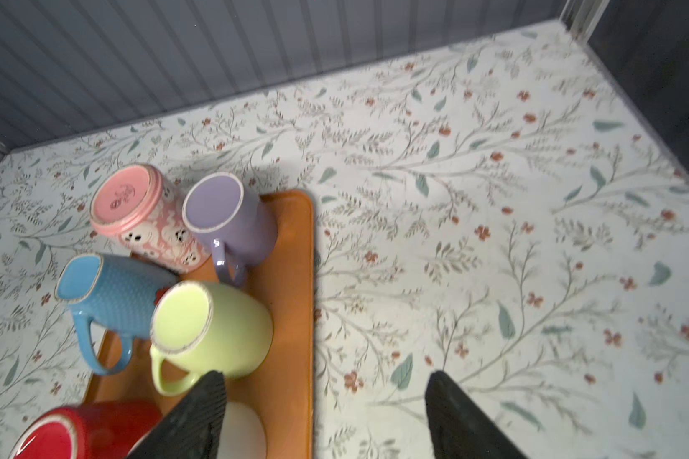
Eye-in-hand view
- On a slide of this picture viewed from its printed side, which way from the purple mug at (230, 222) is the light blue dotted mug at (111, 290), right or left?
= left
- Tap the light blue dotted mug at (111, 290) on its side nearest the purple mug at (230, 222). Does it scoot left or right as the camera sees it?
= left
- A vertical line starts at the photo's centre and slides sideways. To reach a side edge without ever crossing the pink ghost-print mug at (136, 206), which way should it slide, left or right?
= right
